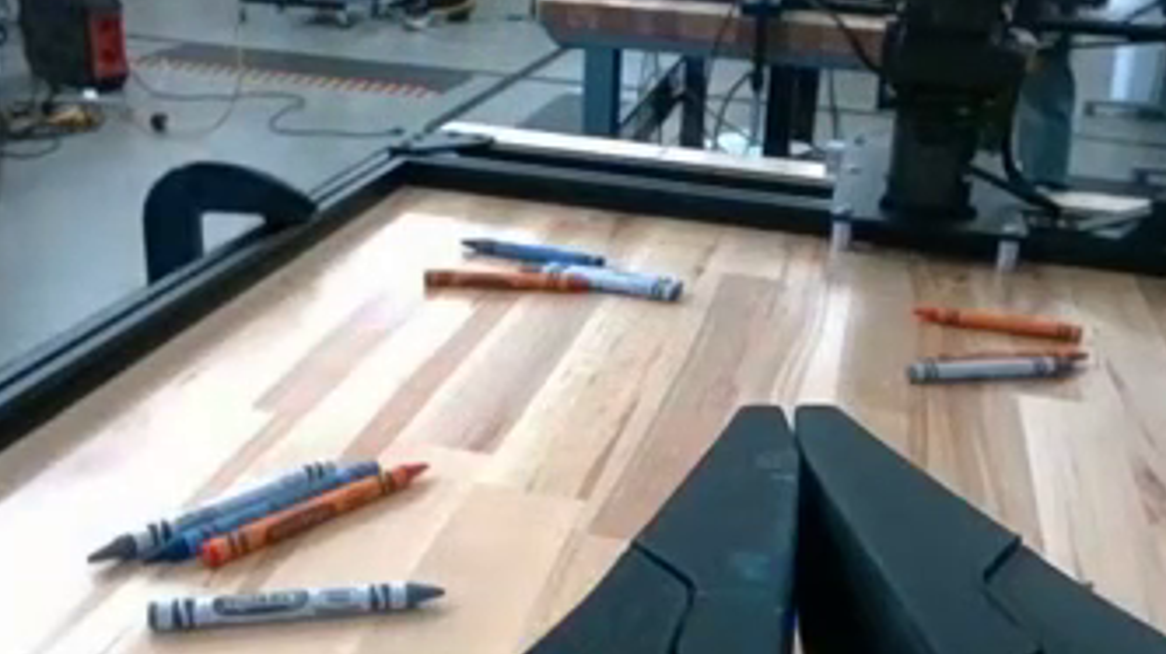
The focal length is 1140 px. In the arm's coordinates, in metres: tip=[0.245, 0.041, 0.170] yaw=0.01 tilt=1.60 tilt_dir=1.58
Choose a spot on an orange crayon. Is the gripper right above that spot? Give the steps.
Orange crayon: pixel (278, 526)
Spot straight below the gripper: below the picture
Gap right in the picture ≈ -0.150 m
Gap up in the picture ≈ 0.261 m
Picture right, in the arm's axes = (cos(yaw), sin(yaw)) = (cos(0.01), sin(0.01)) = (1.000, 0.010)
Picture up, in the arm's axes = (-sin(yaw), cos(yaw)) = (-0.010, 1.000)
Move = gap right × picture right + gap up × picture up = -0.150 × (1.000, 0.010) + 0.261 × (-0.010, 1.000) = (-0.153, 0.260) m
New position = tip + move = (0.245, 0.041) + (-0.153, 0.260) = (0.092, 0.301) m
Distance to move = √((-0.153)² + 0.260²) = 0.302 m
Lined up (within 0.02 m)? 0.302 ≥ 0.02, so no
